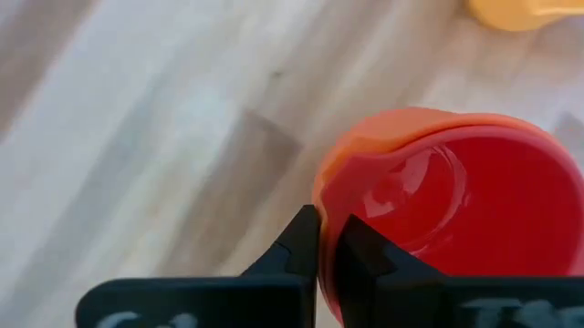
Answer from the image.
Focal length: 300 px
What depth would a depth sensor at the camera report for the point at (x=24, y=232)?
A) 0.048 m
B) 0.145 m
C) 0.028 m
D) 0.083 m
B
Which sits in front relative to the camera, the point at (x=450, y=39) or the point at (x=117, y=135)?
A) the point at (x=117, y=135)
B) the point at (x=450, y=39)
A
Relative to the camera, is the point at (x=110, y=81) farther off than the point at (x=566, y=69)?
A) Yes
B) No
B
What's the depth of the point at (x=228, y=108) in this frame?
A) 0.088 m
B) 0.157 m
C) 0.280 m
B
